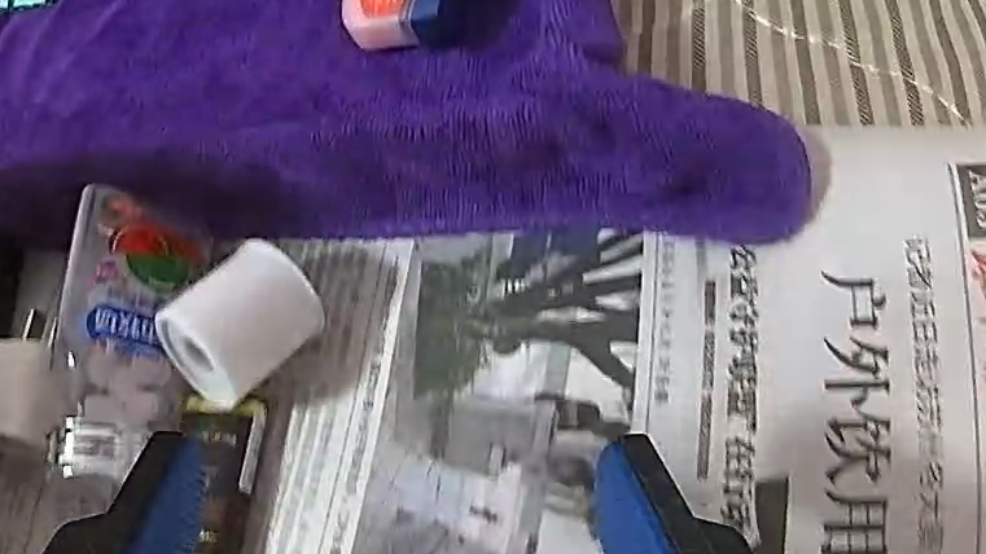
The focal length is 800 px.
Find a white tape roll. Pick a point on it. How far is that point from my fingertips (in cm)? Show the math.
Where the fingertips would meet: pixel (407, 464), depth ≈ 12.9 cm
White tape roll: pixel (250, 313), depth ≈ 18.3 cm
Ahead = object depth - fingertip depth = 18.3 - 12.9 = 5.4 cm
Right of the fingertips ≈ -3.6 cm
Down from the fingertips ≈ -2.1 cm
Total distance = √(ahead² + right² + down²) = √(5.4² + (-3.6)² + (-2.1)²) = 6.8 cm
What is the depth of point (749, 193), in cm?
17.2
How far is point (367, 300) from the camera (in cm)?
20.8
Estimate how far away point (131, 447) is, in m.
0.180
